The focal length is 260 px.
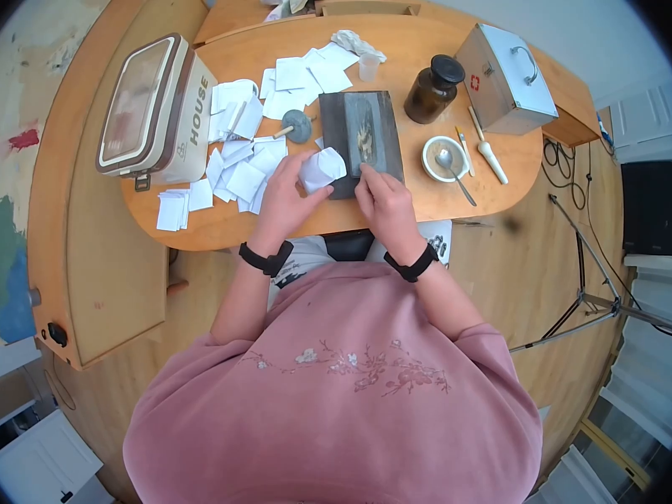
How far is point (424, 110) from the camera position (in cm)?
43.7

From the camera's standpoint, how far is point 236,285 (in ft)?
1.31

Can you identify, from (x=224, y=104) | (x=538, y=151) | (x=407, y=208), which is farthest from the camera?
(x=538, y=151)

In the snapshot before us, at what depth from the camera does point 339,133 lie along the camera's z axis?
0.46 m

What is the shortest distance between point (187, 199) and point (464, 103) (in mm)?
676

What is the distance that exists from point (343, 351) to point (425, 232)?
0.37 meters

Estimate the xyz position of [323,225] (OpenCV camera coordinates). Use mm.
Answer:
(-26, -55, 532)

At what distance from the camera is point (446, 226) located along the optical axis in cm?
60.2

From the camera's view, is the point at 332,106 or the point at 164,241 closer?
the point at 332,106

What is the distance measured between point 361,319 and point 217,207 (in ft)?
1.25

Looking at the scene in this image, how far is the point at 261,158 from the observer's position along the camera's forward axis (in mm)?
477

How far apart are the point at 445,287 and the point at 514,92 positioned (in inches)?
15.96

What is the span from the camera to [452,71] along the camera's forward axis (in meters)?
0.32

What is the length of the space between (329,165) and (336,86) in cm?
23.2

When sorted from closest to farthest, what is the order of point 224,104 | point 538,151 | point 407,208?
point 407,208, point 224,104, point 538,151

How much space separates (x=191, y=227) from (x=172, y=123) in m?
0.24

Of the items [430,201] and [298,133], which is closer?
[298,133]

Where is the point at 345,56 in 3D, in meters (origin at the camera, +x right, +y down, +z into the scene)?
(0.026, -0.453, 0.469)

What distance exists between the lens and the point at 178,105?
0.34 meters

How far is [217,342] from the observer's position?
37.8 centimetres

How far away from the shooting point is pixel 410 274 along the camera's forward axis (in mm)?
402

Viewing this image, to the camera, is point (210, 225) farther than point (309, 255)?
No

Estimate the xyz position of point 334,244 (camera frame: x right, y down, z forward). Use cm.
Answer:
(-0.3, -1.9, 71.1)
